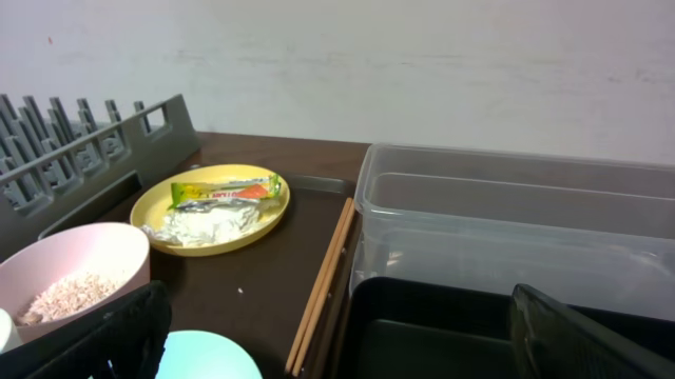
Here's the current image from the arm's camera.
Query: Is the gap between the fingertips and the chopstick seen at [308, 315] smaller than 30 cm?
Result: yes
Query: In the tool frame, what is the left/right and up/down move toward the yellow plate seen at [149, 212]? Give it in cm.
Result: left by 22.7 cm / down by 12.8 cm
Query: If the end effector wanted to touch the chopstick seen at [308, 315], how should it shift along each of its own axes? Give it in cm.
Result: left by 2.3 cm / down by 14.8 cm / forward by 14.7 cm
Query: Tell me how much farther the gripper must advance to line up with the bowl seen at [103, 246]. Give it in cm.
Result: 20.1 cm
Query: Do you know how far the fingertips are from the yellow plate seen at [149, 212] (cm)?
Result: 39.1 cm
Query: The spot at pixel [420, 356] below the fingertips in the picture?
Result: yes
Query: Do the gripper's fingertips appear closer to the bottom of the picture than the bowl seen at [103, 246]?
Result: yes
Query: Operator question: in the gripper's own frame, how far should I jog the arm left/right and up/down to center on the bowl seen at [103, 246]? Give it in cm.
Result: left by 22.4 cm / down by 11.7 cm
